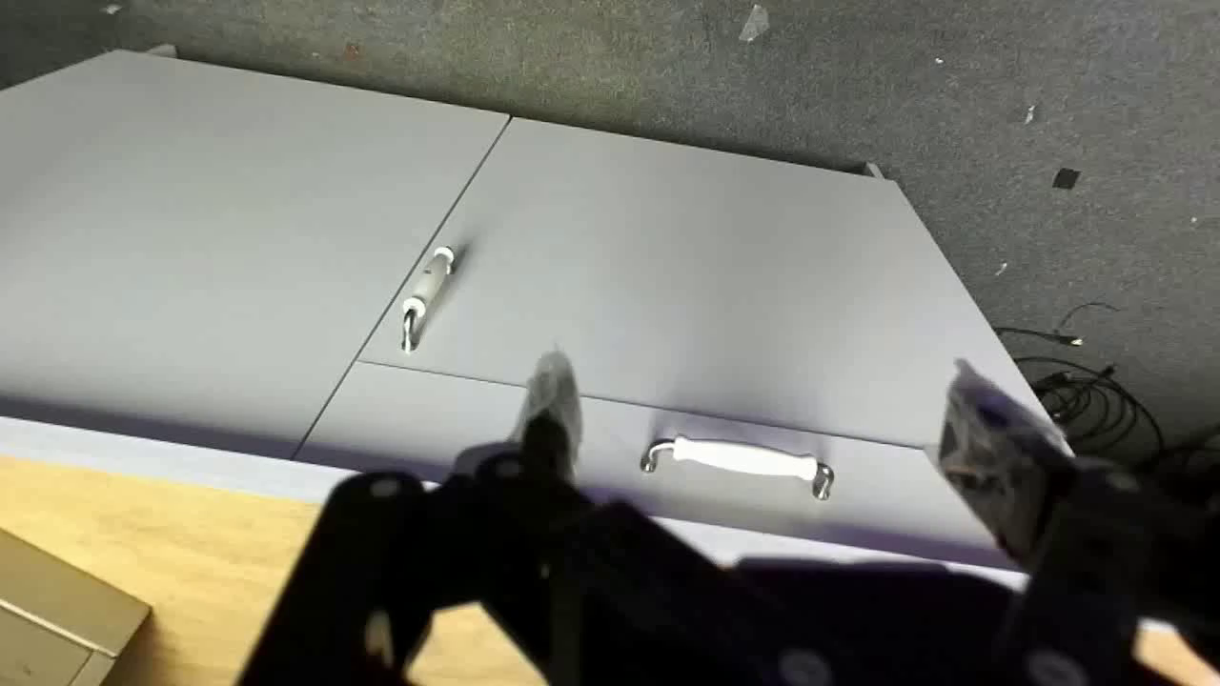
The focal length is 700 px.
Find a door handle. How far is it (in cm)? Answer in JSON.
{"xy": [743, 458], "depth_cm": 47.9}
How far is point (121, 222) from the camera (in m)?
0.610
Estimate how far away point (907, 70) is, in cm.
100.5
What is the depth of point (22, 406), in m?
0.436
